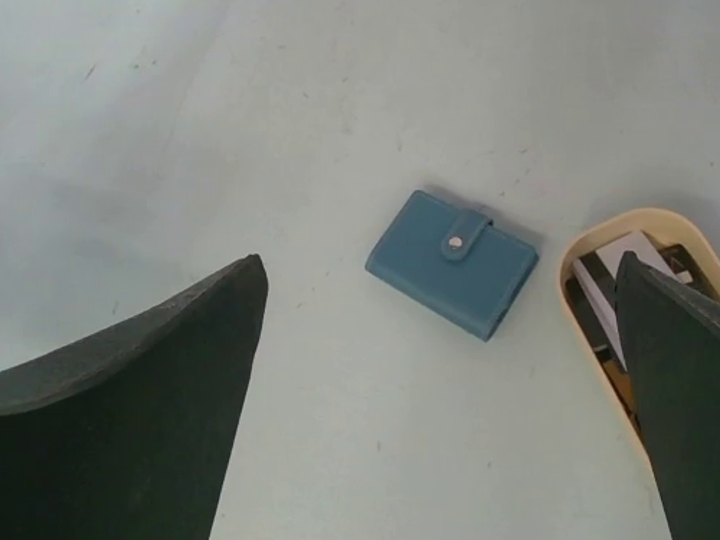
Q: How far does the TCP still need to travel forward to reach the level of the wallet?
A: approximately 6.5 inches
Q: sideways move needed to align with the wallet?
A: 0.1 inches to the right
